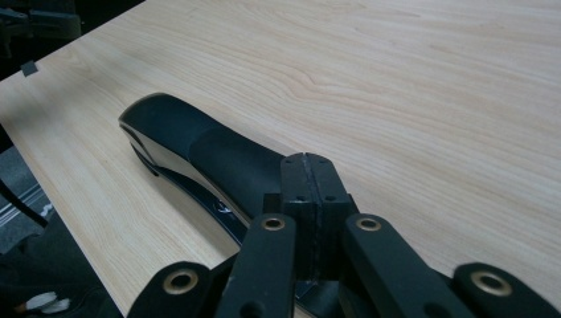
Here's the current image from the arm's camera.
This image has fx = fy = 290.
the spot at pixel (x=494, y=215) vs the spot at pixel (x=25, y=252), which is further away
(A) the spot at pixel (x=25, y=252) (B) the spot at pixel (x=494, y=215)
A
The spot at pixel (x=76, y=129) and the spot at pixel (x=25, y=252): distance?
(A) 0.053 m (B) 0.090 m (C) 0.259 m (D) 0.153 m
D
Looking at this photo, what's the depth of the spot at pixel (x=53, y=13)?
(A) 0.293 m (B) 0.969 m (C) 0.161 m (D) 0.533 m
A
Please tell me the depth of the spot at pixel (x=331, y=56) as seen from the camera.
(A) 0.223 m (B) 0.322 m
B
